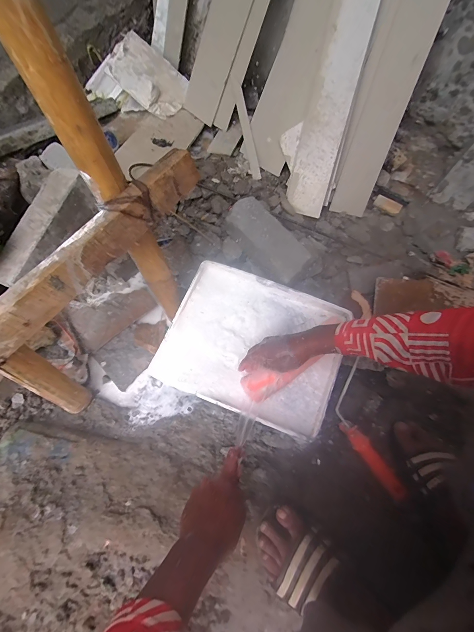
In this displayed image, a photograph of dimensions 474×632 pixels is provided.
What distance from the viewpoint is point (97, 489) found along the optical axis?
0.513 meters

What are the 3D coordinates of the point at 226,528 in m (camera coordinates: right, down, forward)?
(-0.013, 0.256, 0.341)

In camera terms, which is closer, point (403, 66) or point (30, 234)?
point (30, 234)

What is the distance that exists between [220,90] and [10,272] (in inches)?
30.96

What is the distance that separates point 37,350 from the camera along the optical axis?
65.2 cm

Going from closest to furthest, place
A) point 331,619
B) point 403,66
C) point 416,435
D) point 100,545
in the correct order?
1. point 331,619
2. point 100,545
3. point 416,435
4. point 403,66

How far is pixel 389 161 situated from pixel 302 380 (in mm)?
800

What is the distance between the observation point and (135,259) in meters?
0.544

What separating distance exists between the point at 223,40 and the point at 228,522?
1.157 m

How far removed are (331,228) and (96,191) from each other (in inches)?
25.17

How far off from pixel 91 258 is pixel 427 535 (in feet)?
2.364

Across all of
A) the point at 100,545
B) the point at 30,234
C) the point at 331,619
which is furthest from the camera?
the point at 30,234

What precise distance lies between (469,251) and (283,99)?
2.315ft

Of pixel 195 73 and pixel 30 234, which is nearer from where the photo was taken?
pixel 30 234

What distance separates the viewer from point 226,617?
1.605ft

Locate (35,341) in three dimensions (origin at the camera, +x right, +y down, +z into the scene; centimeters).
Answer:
(-45.4, 5.7, 63.9)

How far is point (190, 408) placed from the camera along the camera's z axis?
624 millimetres

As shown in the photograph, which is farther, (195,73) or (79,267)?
(195,73)

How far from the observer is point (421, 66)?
2.472 ft

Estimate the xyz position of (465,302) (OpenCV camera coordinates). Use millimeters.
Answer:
(605, -36, 753)

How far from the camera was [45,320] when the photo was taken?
41.5 centimetres

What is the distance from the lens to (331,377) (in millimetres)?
575

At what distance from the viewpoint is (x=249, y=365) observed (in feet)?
1.802
